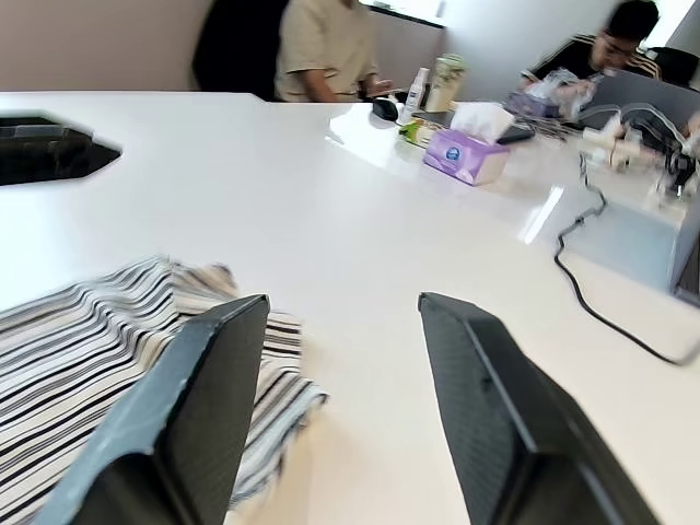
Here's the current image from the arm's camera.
For a two-finger grasp, how wide is the tissue box at (475, 163) (millimeters)? Roughly is fine.

78 mm

Please, the length of the tissue box at (475, 163) (millimeters)? Roughly is fine.

156 mm

Work out how far the tissue box at (475, 163) is from the camera's viewpoint. Measure in millimeters. Roughly is fine.

612 mm

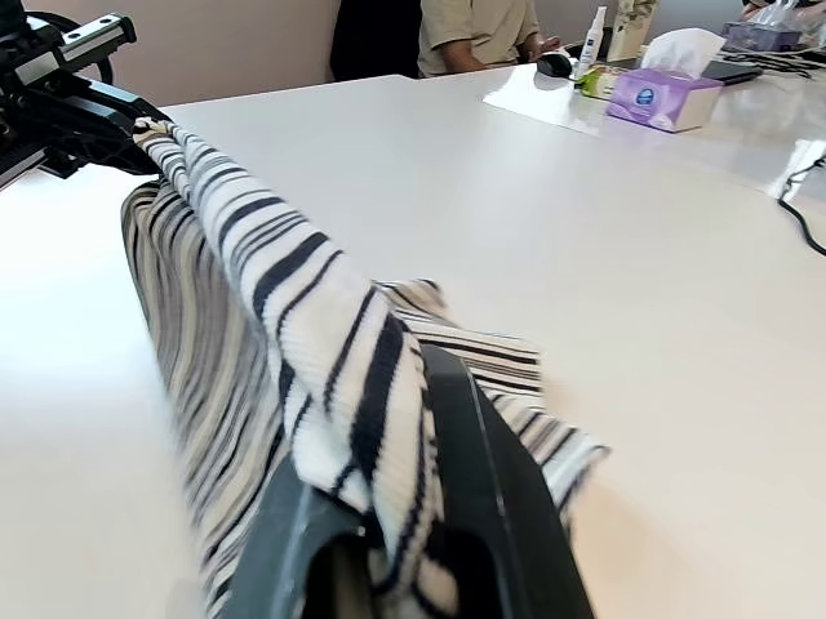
Work out how far the tissue box at (661, 99) is from the camera's viewpoint. Measure in millimeters. Roughly is fine.

597 mm

